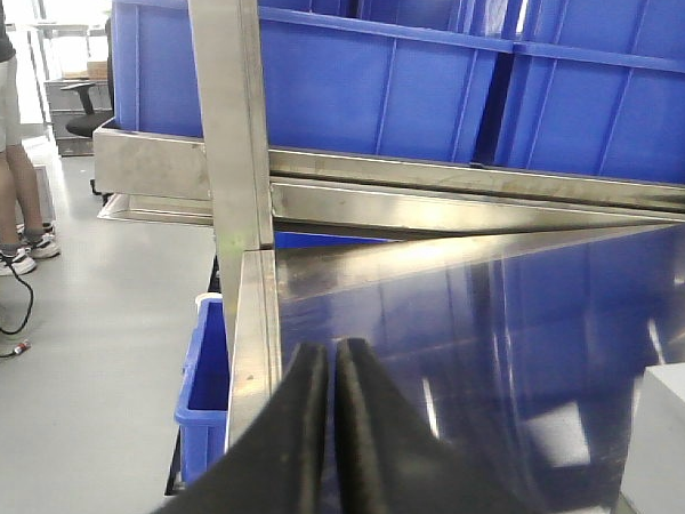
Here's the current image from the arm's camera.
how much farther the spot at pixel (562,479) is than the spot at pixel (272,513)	26 centimetres.
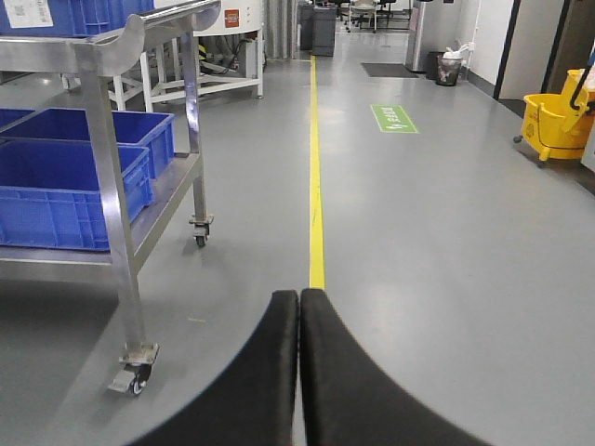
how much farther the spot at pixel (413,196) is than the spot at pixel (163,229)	105 centimetres.
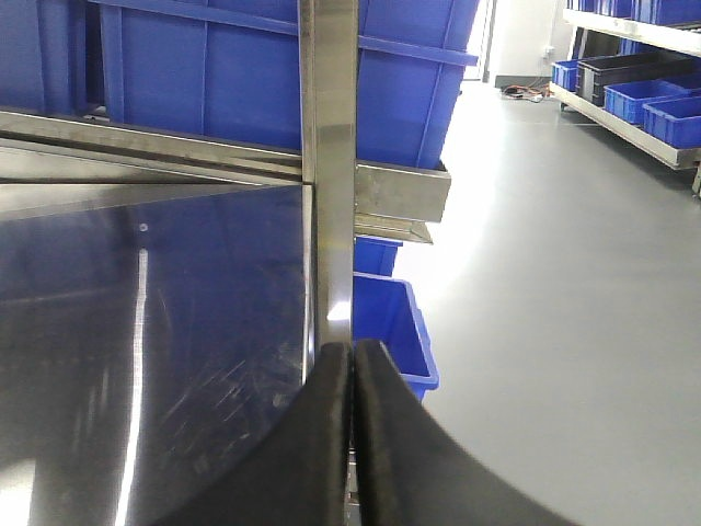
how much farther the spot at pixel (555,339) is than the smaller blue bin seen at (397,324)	49 centimetres.
